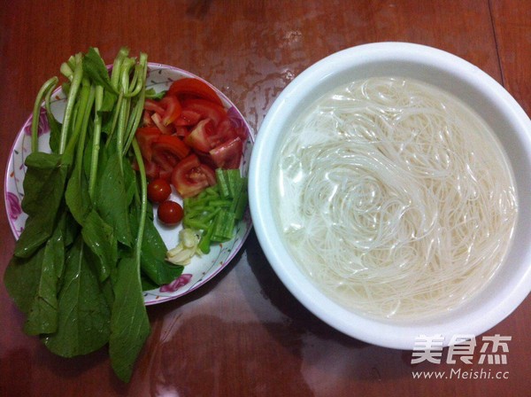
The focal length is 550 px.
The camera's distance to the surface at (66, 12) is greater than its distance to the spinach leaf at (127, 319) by 125 millimetres.
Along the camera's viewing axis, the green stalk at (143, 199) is 511 millimetres out.
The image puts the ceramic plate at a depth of 553 millimetres.
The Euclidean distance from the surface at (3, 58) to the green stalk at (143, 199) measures 237 millimetres.
